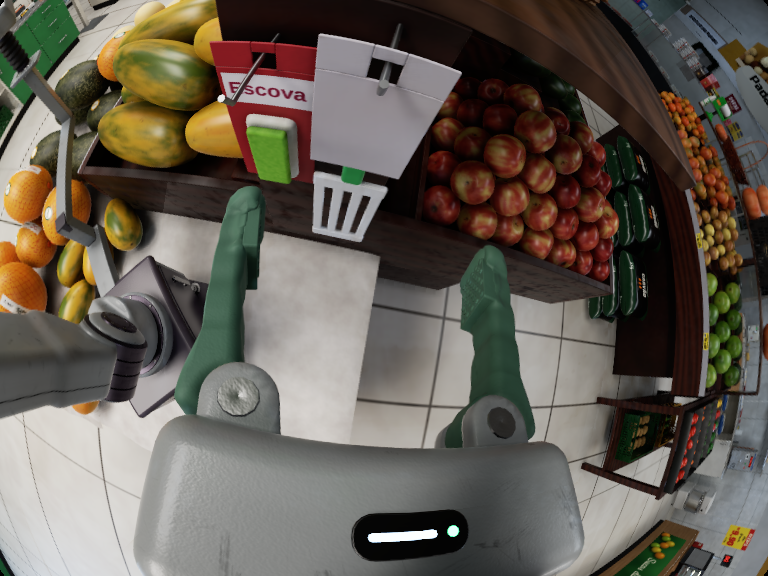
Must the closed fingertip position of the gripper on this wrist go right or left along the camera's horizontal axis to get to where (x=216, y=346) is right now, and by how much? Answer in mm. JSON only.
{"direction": "left", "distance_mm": 35}

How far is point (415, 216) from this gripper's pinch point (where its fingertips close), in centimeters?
37.5

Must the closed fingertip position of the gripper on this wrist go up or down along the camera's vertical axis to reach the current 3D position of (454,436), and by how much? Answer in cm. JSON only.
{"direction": "down", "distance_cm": 6.4}

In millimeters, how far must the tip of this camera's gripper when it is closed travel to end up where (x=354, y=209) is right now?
161

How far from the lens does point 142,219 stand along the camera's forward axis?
517 mm

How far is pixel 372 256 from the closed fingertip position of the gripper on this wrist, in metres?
0.514

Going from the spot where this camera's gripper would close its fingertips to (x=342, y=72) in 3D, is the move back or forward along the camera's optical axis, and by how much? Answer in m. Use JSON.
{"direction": "back", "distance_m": 0.018}

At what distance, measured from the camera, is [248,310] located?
0.562 meters

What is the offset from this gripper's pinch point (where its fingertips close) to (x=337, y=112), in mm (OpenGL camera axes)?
(-22, 80, -12)

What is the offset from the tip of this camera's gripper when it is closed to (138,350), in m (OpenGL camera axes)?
(-0.230, -0.083, -0.067)

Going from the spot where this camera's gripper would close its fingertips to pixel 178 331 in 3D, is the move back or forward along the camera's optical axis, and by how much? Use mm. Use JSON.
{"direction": "forward", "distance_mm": 200}

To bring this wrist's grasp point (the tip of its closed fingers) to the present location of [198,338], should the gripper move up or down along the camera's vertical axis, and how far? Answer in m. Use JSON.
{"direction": "down", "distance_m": 0.036}

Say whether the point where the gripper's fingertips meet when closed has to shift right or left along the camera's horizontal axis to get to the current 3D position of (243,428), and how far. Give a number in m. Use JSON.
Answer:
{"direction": "left", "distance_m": 0.018}

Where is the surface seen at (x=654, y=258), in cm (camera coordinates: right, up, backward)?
(206.4, 22.5, -149.3)

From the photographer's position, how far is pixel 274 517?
1.14 inches

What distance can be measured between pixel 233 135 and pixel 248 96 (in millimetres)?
223

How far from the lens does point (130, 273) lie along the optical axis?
0.321 meters

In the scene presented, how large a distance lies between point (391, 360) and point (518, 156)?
42.88 inches

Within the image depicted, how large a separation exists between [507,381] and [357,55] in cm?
15.0

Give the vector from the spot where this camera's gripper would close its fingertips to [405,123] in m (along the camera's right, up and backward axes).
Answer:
(0.018, 0.073, -0.016)
